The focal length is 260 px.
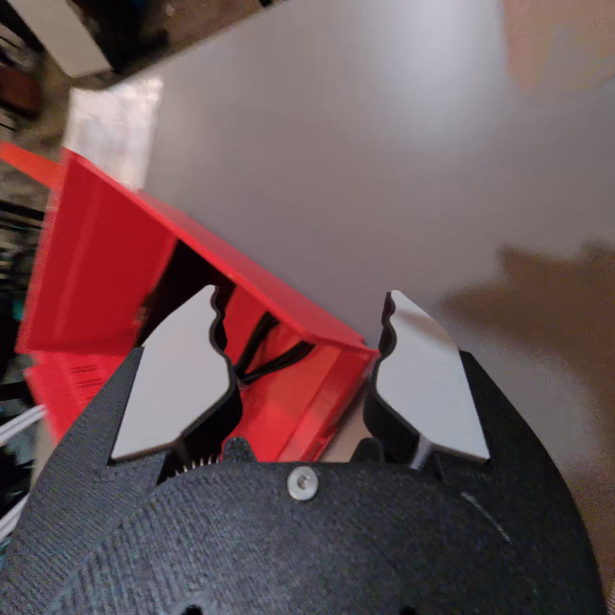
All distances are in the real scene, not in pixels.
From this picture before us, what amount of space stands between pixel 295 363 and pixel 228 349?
7.8cm

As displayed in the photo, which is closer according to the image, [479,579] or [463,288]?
[479,579]

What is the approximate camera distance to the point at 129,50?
177.6 centimetres

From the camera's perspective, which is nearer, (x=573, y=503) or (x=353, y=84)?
(x=573, y=503)

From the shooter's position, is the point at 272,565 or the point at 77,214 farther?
the point at 77,214

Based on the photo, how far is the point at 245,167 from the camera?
0.846ft

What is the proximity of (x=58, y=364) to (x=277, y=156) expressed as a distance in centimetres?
30.8

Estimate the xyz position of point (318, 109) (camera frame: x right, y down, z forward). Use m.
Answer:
(0.009, -0.167, 0.217)

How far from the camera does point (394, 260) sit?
0.597 ft

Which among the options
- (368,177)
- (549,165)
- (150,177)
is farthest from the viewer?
(150,177)

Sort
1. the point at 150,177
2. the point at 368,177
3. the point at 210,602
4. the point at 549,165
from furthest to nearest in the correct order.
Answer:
the point at 150,177 > the point at 368,177 > the point at 549,165 > the point at 210,602

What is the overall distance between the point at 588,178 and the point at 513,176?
1.25 inches

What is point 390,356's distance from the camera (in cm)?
8.4

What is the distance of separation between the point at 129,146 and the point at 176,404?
457mm

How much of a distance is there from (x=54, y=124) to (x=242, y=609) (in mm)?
4082

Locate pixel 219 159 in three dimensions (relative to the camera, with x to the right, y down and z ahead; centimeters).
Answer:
(-9.5, -15.9, 27.8)

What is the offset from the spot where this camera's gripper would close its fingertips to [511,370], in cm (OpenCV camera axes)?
(11.7, 4.5, 0.2)

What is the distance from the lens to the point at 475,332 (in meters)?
0.16

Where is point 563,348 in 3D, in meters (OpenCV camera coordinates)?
(0.135, 0.022, 0.136)

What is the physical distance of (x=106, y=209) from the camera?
0.26 m

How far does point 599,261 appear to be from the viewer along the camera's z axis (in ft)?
0.43

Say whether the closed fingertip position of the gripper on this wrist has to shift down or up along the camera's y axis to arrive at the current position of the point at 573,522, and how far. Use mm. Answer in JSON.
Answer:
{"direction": "down", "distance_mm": 49}

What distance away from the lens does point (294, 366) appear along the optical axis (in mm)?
220

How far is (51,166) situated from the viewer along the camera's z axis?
2.14 m

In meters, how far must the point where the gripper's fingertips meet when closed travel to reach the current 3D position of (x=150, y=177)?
0.33

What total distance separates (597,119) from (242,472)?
22.3 cm

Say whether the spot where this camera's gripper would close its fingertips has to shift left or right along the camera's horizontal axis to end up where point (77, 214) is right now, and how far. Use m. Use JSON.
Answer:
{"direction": "left", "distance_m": 0.213}
